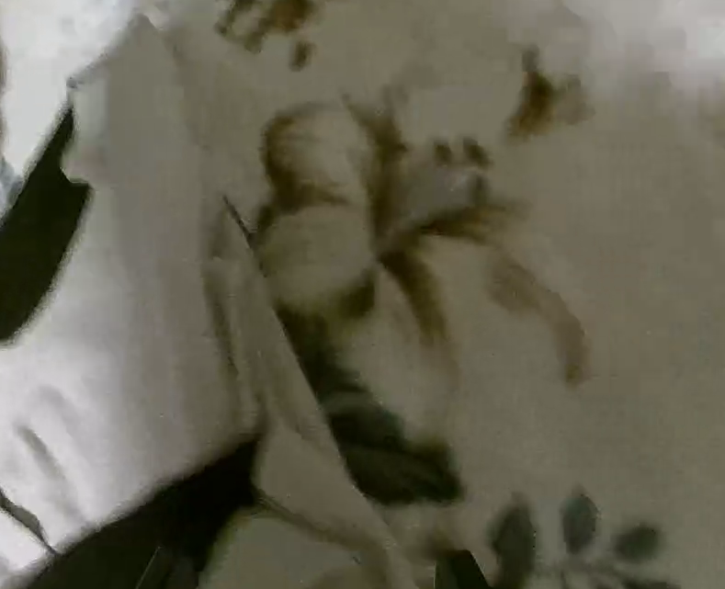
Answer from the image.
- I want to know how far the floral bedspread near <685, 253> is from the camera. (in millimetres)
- Roughly 166 millimetres
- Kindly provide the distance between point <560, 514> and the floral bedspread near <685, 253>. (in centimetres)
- Roughly 9.8 centimetres
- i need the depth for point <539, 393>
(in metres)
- Roughly 0.184 metres
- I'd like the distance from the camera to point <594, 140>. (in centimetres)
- Roughly 18.4 centimetres
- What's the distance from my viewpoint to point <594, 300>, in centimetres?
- Roughly 17.9 centimetres
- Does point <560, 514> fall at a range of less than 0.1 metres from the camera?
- Nope
